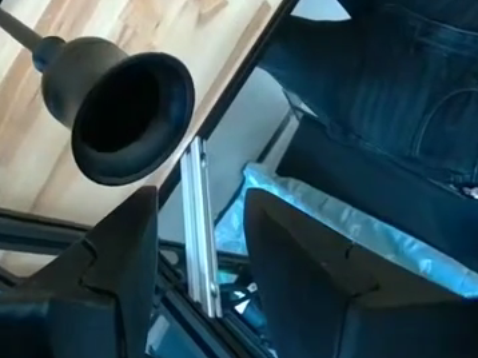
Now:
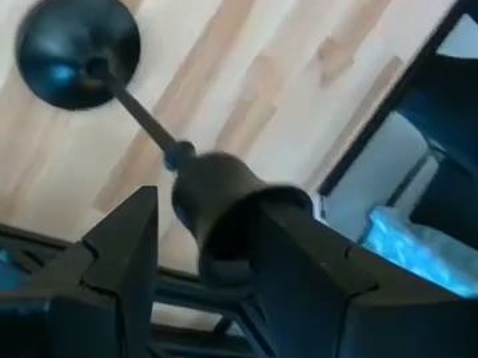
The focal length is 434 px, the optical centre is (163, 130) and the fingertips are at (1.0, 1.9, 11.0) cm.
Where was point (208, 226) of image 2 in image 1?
[78, 106]
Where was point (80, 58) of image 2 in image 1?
out of view
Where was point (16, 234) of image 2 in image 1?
out of view
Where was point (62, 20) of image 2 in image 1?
out of view
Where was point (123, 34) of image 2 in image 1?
out of view
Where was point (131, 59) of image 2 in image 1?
out of view
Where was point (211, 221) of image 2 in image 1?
[81, 100]
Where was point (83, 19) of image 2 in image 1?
out of view
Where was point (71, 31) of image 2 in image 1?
out of view
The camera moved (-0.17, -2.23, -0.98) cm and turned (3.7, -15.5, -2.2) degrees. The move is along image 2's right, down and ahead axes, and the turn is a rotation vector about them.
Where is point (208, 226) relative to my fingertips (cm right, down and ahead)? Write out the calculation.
Same point in image 1: (78, 106)
Lens distortion: small
With the camera's turn undone = (78, 106) rotated by (-3.7, 15.5, 2.2) degrees = (197, 133)
Parallax in y = 133 - 226 = -93 px
Pixels from centre = 133 - 130 = 3 px
Depth = (focal length · move down - pixels from centre · move ahead) / parallax = (434 · (-2.23) - 3 · (-0.98)) / (-93) = (-967.82 - (-2.94)) / (-93) = -964.88 / (-93) = 10.4 cm
Right of the camera = (x - centre x) · depth / focal length = (208 - 163) · 10.4 / 434 = 1.1 cm
Down from the camera = (y - centre y) · depth / focal length = (226 - 130) · 10.4 / 434 = 2.3 cm
Offset = (right, down, depth) - fingertips = (1.1, 2.3, 10.4) - (1.0, 1.9, 11.0) = (0.1, 0.4, -0.6) cm
Between the fingers? yes
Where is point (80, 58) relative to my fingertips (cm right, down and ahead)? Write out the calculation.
Same point in image 1: out of view, so can't triangulate
Depth by eye ≈ 23.0 cm
Right of the camera = (x - centre x) · depth / focal length = (80 - 163) · 23.0 / 434 = -4.4 cm
Down from the camera = (y - centre y) · depth / focal length = (58 - 130) · 23.0 / 434 = -3.8 cm
Offset = (right, down, depth) - fingertips = (-4.4, -3.8, 23.0) - (1.0, 1.9, 11.0) = (-5.4, -5.7, 12.0) cm
Between the fingers? no
